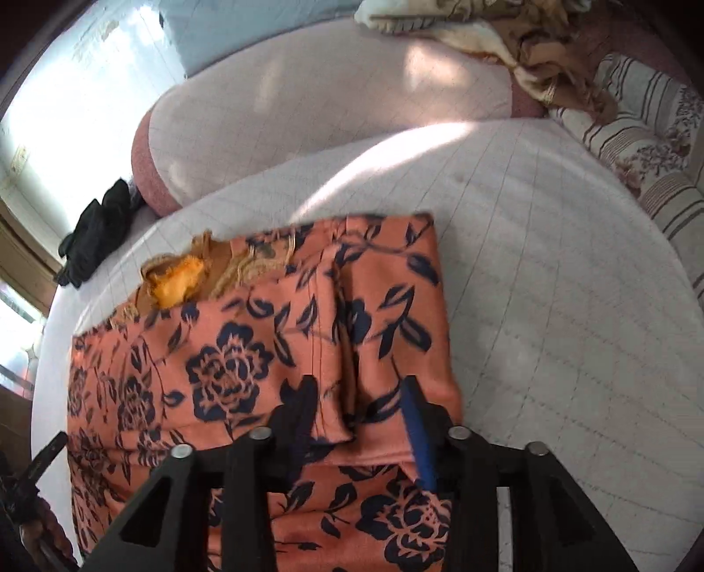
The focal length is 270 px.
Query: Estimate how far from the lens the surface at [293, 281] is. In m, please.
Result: It's 0.199 metres away.
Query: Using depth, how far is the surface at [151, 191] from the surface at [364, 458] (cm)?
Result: Best guess: 56.9 centimetres.
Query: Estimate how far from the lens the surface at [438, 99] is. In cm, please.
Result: 31.7 centimetres, roughly.
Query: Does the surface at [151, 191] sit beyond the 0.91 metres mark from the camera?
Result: No.
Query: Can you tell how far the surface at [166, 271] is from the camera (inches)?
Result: The depth is 10.6 inches.
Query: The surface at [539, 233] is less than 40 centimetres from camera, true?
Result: Yes.
